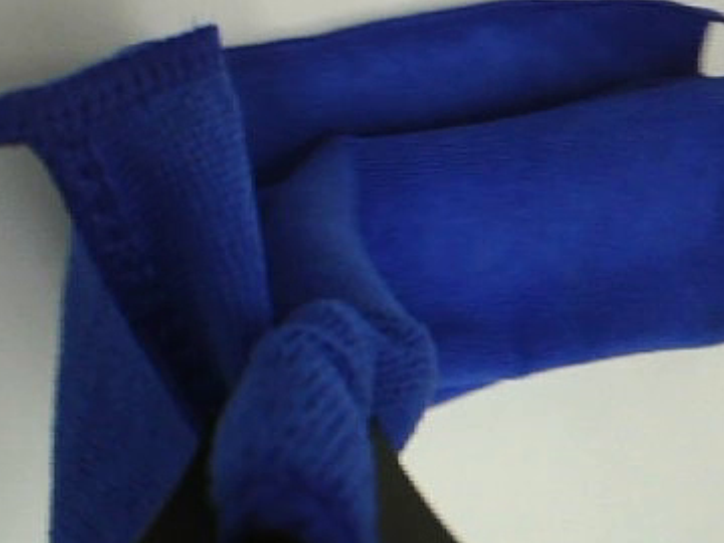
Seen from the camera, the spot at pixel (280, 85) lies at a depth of 258 millimeters.
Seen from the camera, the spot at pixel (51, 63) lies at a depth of 240 millimeters.
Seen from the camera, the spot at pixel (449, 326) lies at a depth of 269 millimeters.
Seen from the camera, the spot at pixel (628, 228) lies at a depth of 295 millimeters.
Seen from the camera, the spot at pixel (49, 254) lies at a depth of 244 millimeters.
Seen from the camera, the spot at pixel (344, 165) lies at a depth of 255 millimeters.
